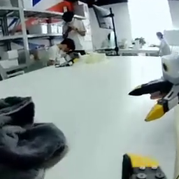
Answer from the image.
[INFO] the grey towel at 14,143 z-depth: 24.3 cm.
[INFO] pixel 40,175 observed depth: 22.5 cm.
[INFO] camera-to-white table at 94,110 distance: 50.5 cm.
[INFO] closest to lens, pixel 54,80 or pixel 50,27: Pixel 54,80.
[INFO] closest to lens, pixel 132,143 or pixel 39,76: Pixel 132,143.
[INFO] depth reading for pixel 101,126: 40.4 cm.
